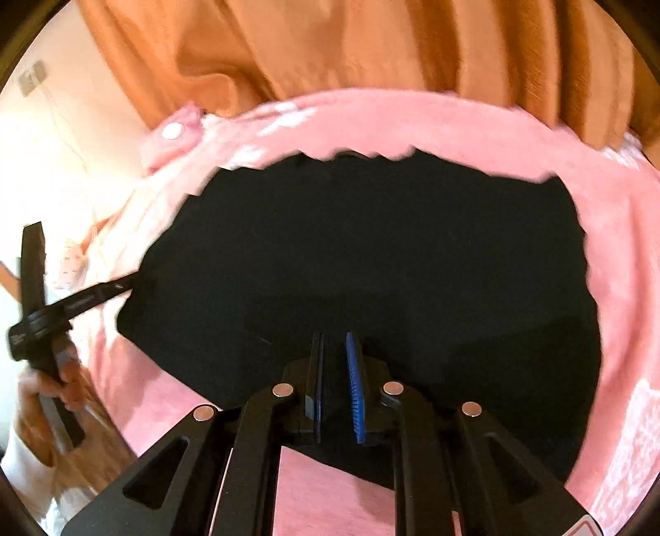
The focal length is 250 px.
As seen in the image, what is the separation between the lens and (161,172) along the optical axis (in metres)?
0.52

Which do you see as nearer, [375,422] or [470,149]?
[375,422]

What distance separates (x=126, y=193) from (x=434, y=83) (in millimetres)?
789

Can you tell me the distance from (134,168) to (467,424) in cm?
86.0

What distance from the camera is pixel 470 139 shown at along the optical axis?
261 mm

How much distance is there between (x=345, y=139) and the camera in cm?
33.5

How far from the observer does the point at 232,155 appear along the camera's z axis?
42.7cm

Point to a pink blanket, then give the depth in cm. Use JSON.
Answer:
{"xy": [474, 128], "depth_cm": 26.3}

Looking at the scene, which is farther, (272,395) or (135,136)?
(135,136)

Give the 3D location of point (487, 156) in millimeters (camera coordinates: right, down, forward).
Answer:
(191, -150, 244)

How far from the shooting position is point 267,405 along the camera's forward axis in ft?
0.24

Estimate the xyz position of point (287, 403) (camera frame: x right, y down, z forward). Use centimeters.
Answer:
(-1.5, 4.2, 7.7)

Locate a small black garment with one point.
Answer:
[371,256]

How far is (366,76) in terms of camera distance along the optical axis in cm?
34.1

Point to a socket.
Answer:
(32, 78)

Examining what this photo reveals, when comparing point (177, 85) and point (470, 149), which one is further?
point (177, 85)

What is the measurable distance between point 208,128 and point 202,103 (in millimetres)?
78

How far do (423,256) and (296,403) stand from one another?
0.14 m

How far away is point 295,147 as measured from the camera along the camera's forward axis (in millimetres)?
369

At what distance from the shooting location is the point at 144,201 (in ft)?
1.48
